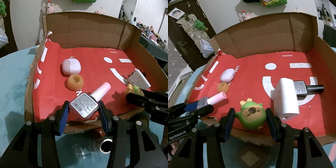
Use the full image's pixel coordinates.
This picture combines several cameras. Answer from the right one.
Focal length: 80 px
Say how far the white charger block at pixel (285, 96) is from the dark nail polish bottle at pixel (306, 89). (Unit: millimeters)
Around 53 millimeters, point to point.
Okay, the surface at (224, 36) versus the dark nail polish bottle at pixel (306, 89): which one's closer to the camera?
The dark nail polish bottle at pixel (306, 89), it seems.
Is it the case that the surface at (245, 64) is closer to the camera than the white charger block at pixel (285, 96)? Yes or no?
no
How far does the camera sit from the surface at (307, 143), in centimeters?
Around 4.1 centimeters.
